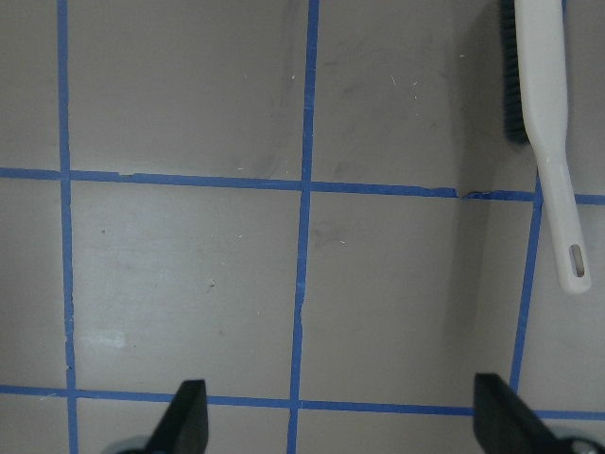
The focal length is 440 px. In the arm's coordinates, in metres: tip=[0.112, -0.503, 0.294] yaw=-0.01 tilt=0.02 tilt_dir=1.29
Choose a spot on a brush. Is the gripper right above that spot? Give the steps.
Brush: pixel (530, 23)
Where the gripper would land: (317, 259)
Error right in the image: about 0.184 m
Error up in the image: about 0.210 m
Image right, in the arm's axes = (cos(yaw), sin(yaw)) = (cos(-0.01), sin(-0.01)) = (1.000, -0.010)
Image up, in the arm's axes = (-sin(yaw), cos(yaw)) = (0.010, 1.000)
Move = error right * image right + error up * image up = 0.184 * (1.000, -0.010) + 0.210 * (0.010, 1.000) = (0.186, 0.208) m
Target = tip + move = (0.112, -0.503) + (0.186, 0.208) = (0.298, -0.295) m
Distance to move = sqrt(0.186^2 + 0.208^2) = 0.279 m
Lined up (within 0.02 m)? 0.279 >= 0.02, so no
